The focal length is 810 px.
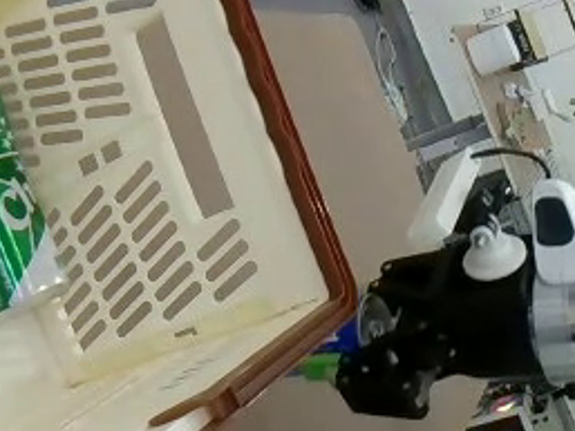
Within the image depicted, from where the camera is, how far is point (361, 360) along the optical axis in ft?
1.727

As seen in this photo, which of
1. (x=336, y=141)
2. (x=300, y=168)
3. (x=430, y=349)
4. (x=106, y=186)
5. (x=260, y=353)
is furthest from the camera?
(x=336, y=141)

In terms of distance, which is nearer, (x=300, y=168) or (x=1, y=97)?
(x=300, y=168)

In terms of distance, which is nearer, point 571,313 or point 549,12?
point 571,313

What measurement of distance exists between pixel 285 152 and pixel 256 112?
0.081 feet

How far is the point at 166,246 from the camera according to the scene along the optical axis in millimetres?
439

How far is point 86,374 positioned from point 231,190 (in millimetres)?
156

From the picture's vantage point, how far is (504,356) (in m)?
0.501

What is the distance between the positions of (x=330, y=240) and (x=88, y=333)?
0.170 metres

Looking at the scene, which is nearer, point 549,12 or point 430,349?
point 430,349

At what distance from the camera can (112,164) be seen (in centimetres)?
44.5

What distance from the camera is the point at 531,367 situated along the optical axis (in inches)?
19.46

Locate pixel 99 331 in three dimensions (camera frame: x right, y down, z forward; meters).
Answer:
(-0.113, 0.066, 0.472)

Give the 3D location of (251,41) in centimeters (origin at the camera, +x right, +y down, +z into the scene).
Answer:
(-1.9, -8.6, 39.6)

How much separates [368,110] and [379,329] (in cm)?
60.5

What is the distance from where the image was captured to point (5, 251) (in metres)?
0.423

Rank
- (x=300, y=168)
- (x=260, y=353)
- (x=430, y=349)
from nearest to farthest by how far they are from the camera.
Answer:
(x=260, y=353) < (x=300, y=168) < (x=430, y=349)

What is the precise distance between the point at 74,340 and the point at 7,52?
0.177 metres

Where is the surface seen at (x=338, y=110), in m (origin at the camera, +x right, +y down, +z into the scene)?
(0.062, -0.132, 1.016)

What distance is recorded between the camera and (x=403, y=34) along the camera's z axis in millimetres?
4378

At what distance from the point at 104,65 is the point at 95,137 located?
0.131ft

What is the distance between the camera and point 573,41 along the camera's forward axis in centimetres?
288.8

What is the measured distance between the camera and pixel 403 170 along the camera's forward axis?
3.774ft
